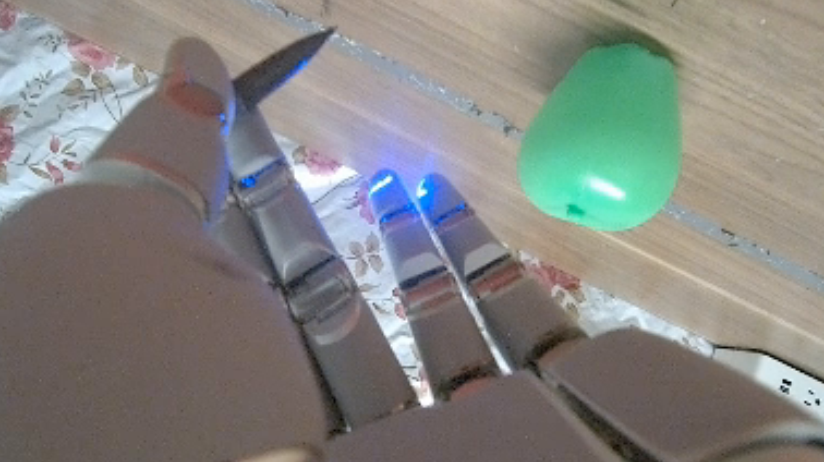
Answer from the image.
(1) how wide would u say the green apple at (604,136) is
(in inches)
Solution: Probably around 2.5 in.
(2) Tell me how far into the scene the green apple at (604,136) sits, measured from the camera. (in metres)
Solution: The depth is 0.203 m.
